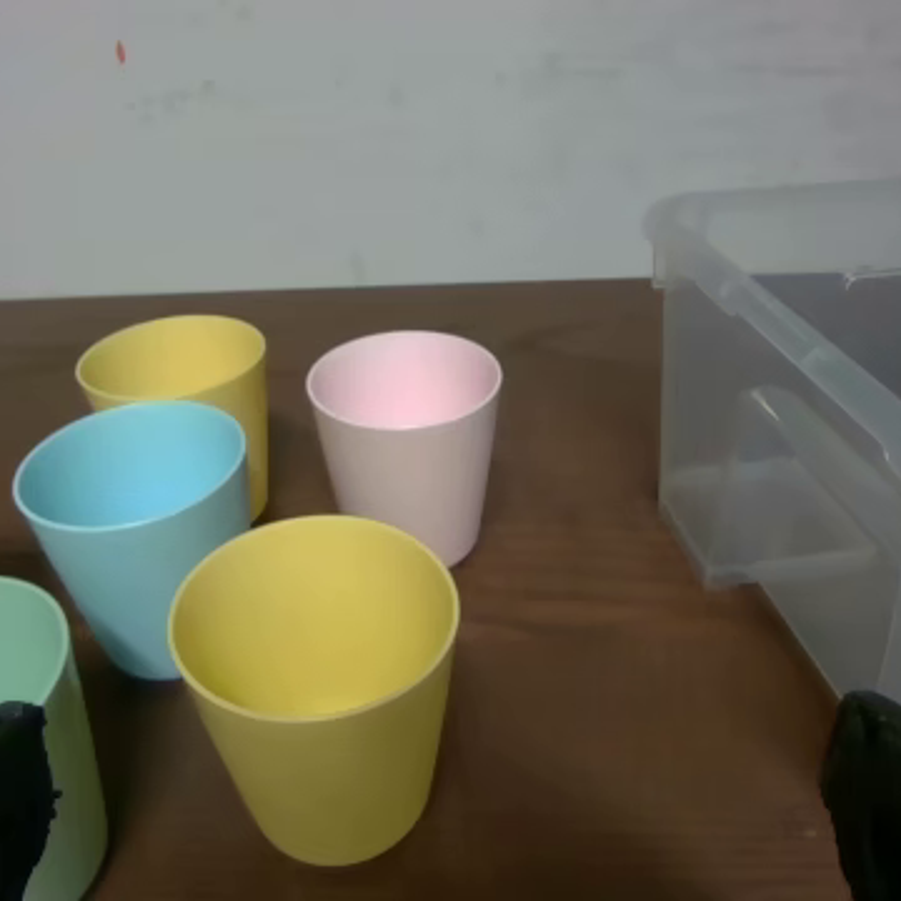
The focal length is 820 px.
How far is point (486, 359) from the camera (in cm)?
32.9
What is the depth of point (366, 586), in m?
0.247
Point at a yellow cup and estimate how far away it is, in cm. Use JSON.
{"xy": [319, 604], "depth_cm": 25.2}
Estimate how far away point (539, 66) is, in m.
0.509
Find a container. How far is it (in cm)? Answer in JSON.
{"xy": [852, 401], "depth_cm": 20.6}
